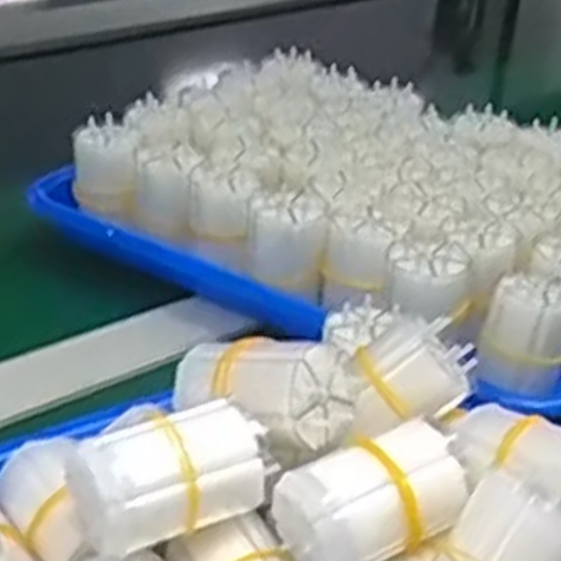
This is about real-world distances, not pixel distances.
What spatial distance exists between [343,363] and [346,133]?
0.867 feet

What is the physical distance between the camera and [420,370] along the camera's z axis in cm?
41.0

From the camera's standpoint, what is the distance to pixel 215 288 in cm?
56.9

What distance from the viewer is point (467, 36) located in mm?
2415

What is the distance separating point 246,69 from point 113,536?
44.4 cm

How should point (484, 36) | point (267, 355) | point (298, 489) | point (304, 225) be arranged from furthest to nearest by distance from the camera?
point (484, 36) → point (304, 225) → point (267, 355) → point (298, 489)

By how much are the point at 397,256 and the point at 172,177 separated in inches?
5.36

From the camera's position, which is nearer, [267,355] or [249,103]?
[267,355]

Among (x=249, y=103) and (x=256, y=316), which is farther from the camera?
(x=249, y=103)

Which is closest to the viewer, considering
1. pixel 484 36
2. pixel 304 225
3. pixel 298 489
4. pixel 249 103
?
pixel 298 489

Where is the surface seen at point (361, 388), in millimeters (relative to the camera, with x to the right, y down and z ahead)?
(30, 40, 410)

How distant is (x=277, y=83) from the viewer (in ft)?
2.352

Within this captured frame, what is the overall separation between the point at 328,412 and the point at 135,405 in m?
0.087

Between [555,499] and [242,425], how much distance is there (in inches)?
4.10

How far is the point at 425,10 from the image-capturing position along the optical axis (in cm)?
236.5

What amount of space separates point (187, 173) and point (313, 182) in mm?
64

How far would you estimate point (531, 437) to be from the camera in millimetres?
370

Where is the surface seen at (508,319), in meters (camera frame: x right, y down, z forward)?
(0.099, 0.017, 0.485)

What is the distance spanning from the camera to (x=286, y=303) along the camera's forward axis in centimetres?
54.8

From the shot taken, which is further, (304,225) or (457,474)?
(304,225)

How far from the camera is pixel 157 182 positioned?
1.931 feet

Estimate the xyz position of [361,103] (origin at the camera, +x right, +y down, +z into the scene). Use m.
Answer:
(0.050, -0.108, 0.693)

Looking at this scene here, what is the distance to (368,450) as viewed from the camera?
0.364 m
